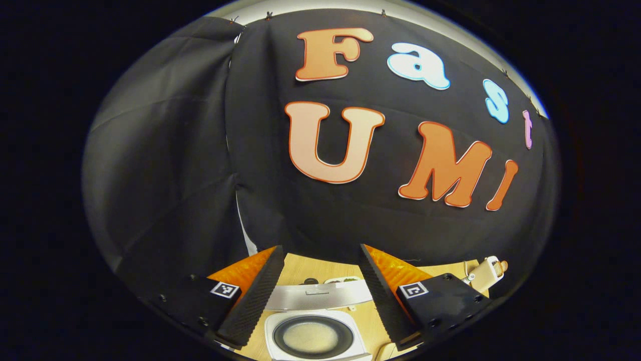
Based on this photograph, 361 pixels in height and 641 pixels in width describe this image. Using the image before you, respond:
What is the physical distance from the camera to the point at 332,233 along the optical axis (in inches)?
28.46

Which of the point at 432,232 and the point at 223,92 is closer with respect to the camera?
the point at 223,92

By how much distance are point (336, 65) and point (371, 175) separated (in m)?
0.468

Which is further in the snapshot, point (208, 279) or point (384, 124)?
point (384, 124)

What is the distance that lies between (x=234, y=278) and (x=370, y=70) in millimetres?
630

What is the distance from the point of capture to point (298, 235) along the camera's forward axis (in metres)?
0.821

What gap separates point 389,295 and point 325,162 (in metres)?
0.537

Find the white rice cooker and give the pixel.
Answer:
(280, 326)

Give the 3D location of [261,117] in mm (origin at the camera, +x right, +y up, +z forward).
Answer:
(-241, 297, 563)

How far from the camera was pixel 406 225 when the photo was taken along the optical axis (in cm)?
60.0

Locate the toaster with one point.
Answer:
(486,273)

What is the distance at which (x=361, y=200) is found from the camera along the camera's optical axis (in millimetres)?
606

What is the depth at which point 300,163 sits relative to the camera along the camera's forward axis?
60.5cm

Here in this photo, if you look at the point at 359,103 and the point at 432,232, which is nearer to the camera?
the point at 359,103

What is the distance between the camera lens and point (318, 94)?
1.545ft

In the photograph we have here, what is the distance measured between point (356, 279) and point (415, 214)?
0.397 metres

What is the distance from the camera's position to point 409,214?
1.887ft

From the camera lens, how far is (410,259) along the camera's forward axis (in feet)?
2.218

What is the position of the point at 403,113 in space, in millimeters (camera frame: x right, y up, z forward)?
(270, 259, 428)
